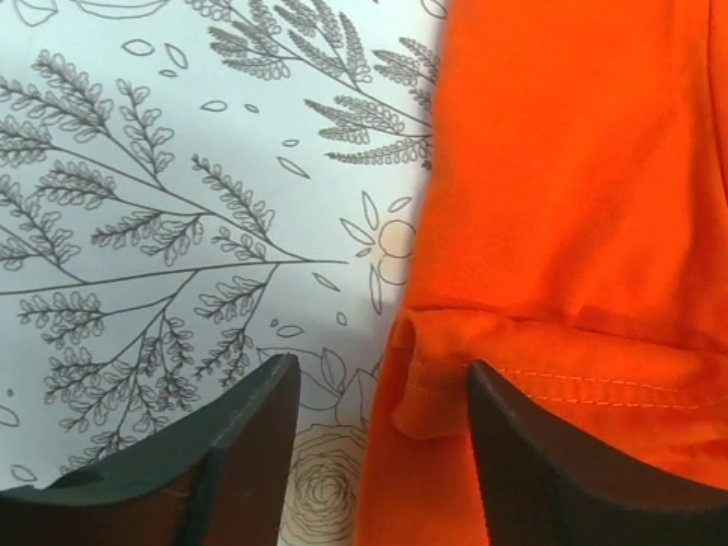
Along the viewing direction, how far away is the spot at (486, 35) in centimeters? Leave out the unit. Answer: 15.3
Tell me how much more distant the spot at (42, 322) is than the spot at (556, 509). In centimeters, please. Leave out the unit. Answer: 7.7
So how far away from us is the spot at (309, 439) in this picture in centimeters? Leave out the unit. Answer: 15.9
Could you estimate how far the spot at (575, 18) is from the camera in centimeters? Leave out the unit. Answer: 15.9
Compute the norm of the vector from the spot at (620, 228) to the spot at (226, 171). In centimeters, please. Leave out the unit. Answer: 10.8
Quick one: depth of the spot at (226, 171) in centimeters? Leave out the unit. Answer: 15.0
